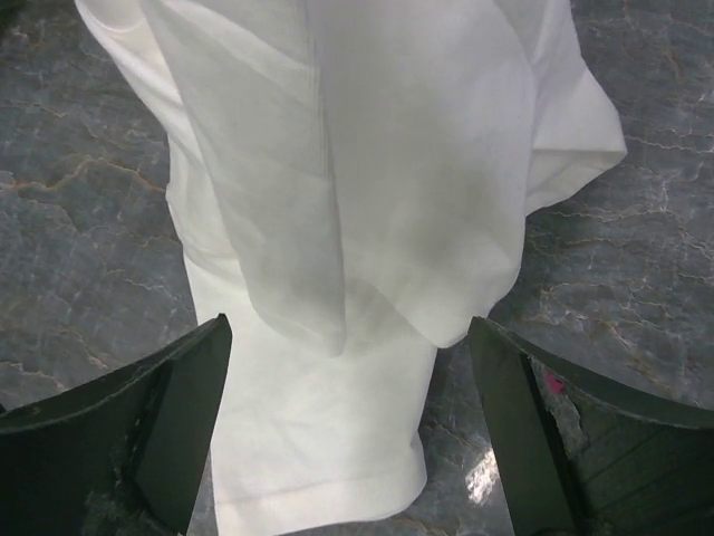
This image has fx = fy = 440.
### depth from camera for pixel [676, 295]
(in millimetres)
roughly 227 mm

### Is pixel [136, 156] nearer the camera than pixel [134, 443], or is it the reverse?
pixel [134, 443]

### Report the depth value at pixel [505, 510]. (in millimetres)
roughly 219 mm

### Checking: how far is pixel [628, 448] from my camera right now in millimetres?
roughly 65 mm

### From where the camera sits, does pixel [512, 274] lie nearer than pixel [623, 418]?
no

